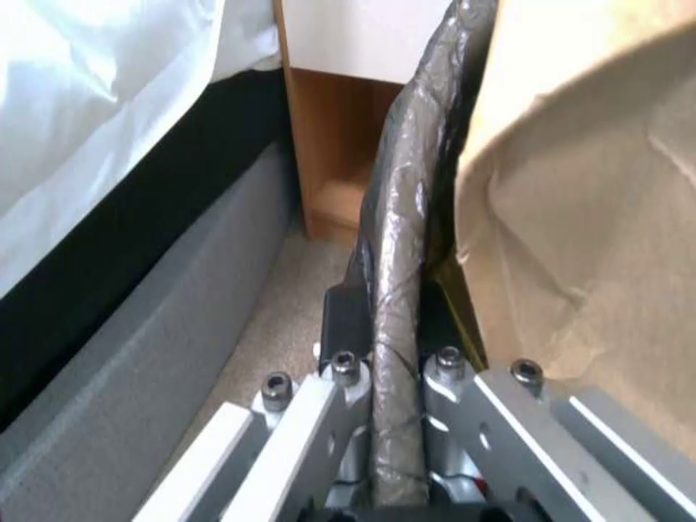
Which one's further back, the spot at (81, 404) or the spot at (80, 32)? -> The spot at (81, 404).
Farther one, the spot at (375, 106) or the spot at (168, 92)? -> The spot at (375, 106).
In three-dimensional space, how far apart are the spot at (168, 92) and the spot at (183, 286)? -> 19.3 cm.
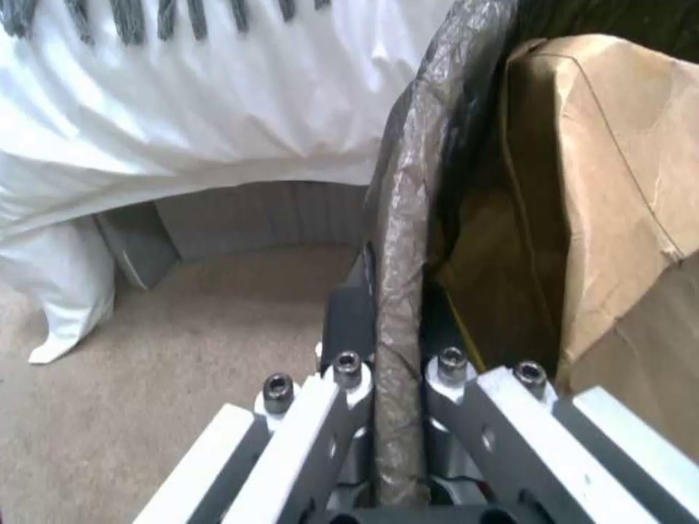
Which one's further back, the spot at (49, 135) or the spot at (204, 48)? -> The spot at (49, 135).
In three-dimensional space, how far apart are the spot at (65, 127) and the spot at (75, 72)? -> 6.6 cm.
